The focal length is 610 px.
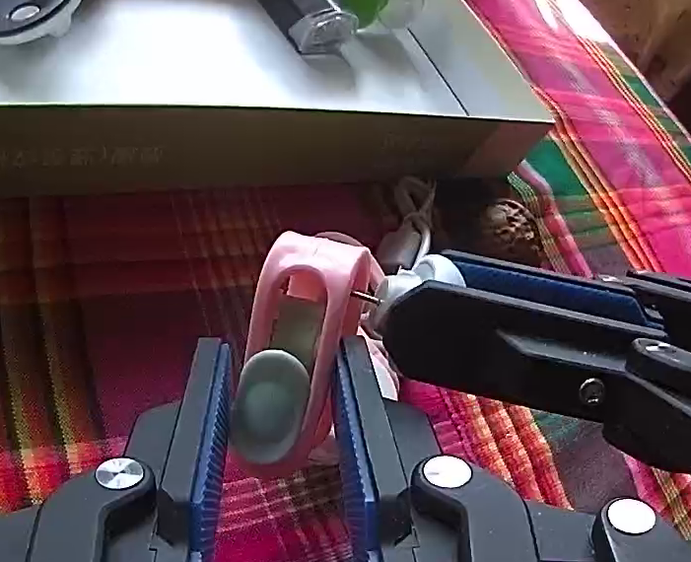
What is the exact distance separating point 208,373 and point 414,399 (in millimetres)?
83

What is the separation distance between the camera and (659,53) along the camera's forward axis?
0.797 m

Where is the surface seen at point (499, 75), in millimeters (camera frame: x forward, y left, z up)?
(249, -69, 88)

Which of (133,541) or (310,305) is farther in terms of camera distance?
(310,305)

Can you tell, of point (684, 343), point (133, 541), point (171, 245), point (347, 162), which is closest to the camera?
point (133, 541)

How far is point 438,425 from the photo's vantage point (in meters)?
0.172

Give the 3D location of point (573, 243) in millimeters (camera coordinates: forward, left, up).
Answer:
(255, -101, 14)

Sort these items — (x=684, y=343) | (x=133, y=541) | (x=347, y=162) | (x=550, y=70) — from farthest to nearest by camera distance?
1. (x=550, y=70)
2. (x=347, y=162)
3. (x=684, y=343)
4. (x=133, y=541)

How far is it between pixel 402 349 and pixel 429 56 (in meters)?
0.211

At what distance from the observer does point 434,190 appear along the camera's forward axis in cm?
21.3

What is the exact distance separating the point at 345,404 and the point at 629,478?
152 millimetres

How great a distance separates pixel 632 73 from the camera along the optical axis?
0.444 meters

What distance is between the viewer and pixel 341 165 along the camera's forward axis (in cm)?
19.2

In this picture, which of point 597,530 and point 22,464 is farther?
point 22,464

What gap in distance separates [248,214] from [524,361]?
0.346 feet

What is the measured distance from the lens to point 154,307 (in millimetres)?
150

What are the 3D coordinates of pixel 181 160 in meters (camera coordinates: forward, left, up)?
(0.158, 0.044, 0.032)

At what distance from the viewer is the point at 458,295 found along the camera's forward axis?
0.353ft

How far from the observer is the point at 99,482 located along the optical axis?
0.075 metres

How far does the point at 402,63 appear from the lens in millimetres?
267

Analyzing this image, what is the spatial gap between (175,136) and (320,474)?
0.306 feet

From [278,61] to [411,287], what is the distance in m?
0.142

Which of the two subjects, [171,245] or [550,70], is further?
[550,70]
